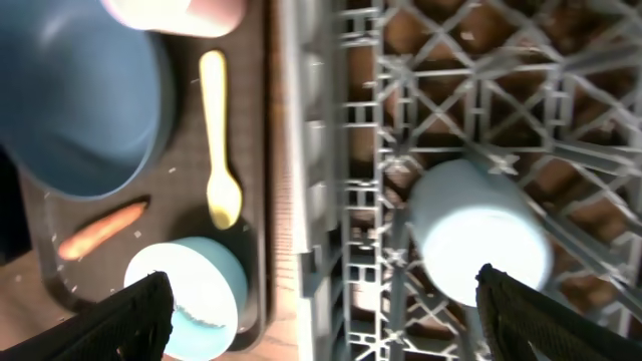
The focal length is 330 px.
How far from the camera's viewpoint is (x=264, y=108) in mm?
285

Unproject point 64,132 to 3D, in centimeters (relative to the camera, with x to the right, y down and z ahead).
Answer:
(-26.7, -4.9, 34.1)

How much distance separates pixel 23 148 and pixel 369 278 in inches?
14.05

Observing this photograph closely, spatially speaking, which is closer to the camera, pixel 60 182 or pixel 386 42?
pixel 386 42

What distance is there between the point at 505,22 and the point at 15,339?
2.254 feet

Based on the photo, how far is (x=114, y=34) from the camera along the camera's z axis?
30.7 centimetres

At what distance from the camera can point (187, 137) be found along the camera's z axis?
0.31m

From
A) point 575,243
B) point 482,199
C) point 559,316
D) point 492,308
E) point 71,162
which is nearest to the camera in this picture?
point 559,316

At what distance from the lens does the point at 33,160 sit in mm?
319

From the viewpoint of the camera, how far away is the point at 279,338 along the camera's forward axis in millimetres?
333

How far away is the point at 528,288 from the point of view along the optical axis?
0.258ft

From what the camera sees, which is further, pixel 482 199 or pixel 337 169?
pixel 337 169

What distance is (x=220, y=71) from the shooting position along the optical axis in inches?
11.15

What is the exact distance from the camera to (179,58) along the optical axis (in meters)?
0.30

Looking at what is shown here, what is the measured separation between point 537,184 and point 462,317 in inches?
4.95

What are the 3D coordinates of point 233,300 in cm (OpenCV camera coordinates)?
(-7.4, 10.6, 28.4)

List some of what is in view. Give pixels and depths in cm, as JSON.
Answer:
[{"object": "cup", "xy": [482, 230], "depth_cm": 15.6}, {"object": "spoon", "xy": [217, 130], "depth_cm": 29.5}]

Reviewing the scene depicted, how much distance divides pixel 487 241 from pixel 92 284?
0.43 meters
